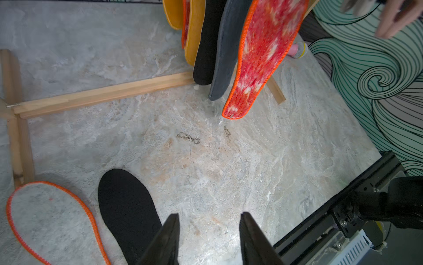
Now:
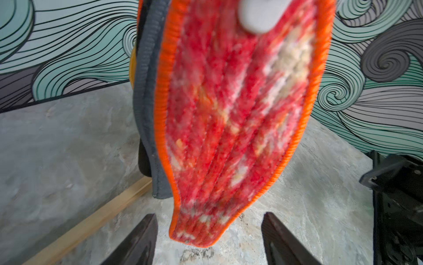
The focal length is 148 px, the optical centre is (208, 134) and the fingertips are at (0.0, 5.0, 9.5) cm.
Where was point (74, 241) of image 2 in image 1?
[122, 91]
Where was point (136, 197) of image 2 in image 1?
[161, 89]
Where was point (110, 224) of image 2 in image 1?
[141, 97]
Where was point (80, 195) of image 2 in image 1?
[127, 74]
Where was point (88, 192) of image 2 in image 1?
[132, 74]
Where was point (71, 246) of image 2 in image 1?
[119, 95]
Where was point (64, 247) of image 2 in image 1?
[117, 91]
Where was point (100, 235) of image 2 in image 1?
[134, 100]
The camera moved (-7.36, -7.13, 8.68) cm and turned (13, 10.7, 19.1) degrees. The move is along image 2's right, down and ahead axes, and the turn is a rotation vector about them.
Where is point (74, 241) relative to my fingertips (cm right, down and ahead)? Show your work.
Match in image 1: (122, 91)
Lens distortion: small, but non-square pixels can throw off triangulation
Depth ≈ 18.8 cm
Right of the camera ≈ -17.2 cm
Down from the camera ≈ 12.7 cm
Offset = (right, down, depth) - fingertips = (-17.2, 12.7, 18.8) - (0.0, 5.0, 9.5) = (-17.2, 7.7, 9.3) cm
Is that point where the fingertips would close? no
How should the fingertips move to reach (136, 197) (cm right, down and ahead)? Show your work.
Match in image 1: (161, 89)
Lens distortion: small, but non-square pixels can throw off triangulation
Depth ≈ 25.7 cm
Right of the camera ≈ -12.5 cm
Down from the camera ≈ 10.1 cm
Offset = (right, down, depth) - fingertips = (-12.5, 10.1, 25.7) - (0.0, 5.0, 9.5) = (-12.5, 5.1, 16.2) cm
Is that point where the fingertips would close? no
